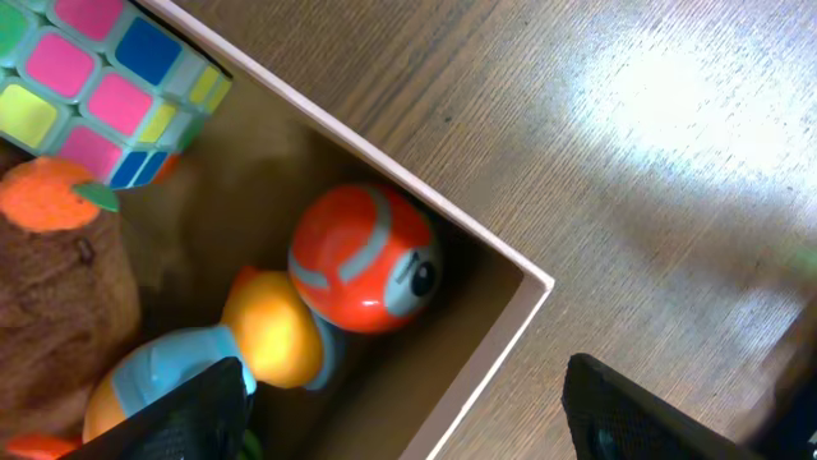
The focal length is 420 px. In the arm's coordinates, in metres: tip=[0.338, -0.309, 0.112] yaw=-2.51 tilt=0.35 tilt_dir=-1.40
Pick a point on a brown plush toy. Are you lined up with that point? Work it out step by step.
Brown plush toy: pixel (69, 302)
Going straight down, the gripper lands at: (384, 302)
Error right in the image: about -0.098 m
Error up in the image: about 0.006 m
Image right, in the arm's axes = (cos(yaw), sin(yaw)) = (cos(-2.51), sin(-2.51)) = (-0.807, -0.590)
Image up, in the arm's axes = (-sin(yaw), cos(yaw)) = (0.590, -0.807)
Move = error right * image right + error up * image up = -0.098 * (-0.807, -0.590) + 0.006 * (0.590, -0.807) = (0.083, 0.053) m
New position = tip + move = (0.338, -0.309) + (0.083, 0.053) = (0.421, -0.256) m
Length of the move = sqrt(0.083^2 + 0.053^2) = 0.098 m
Lined up (within 0.02 m)? 0.098 >= 0.02, so no
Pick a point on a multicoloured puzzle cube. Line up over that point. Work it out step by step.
Multicoloured puzzle cube: pixel (111, 91)
Going straight down, the gripper lands at: (384, 302)
Error right in the image: about -0.085 m
Error up in the image: about 0.071 m
Image right, in the arm's axes = (cos(yaw), sin(yaw)) = (cos(-2.51), sin(-2.51)) = (-0.807, -0.590)
Image up, in the arm's axes = (-sin(yaw), cos(yaw)) = (0.590, -0.807)
Move = error right * image right + error up * image up = -0.085 * (-0.807, -0.590) + 0.071 * (0.590, -0.807) = (0.110, -0.007) m
New position = tip + move = (0.338, -0.309) + (0.110, -0.007) = (0.448, -0.316) m
Length of the move = sqrt(0.110^2 + (-0.007)^2) = 0.110 m
Lined up before moving (within 0.02 m)? 0.110 >= 0.02, so no
